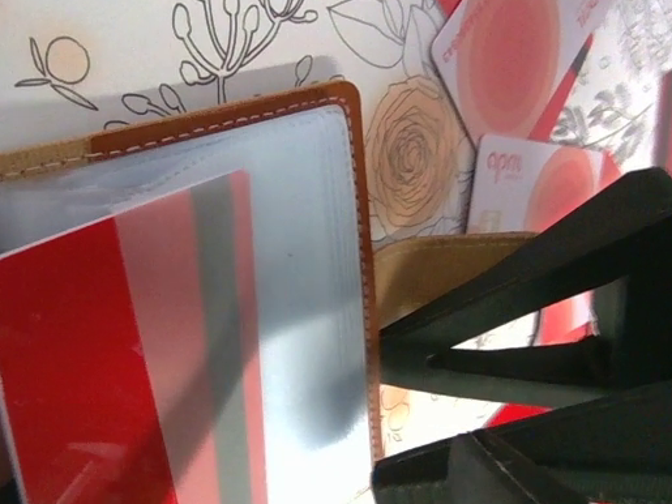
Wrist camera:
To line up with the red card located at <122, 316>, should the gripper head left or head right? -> left
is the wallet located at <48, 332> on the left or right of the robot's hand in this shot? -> left
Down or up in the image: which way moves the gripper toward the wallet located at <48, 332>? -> up
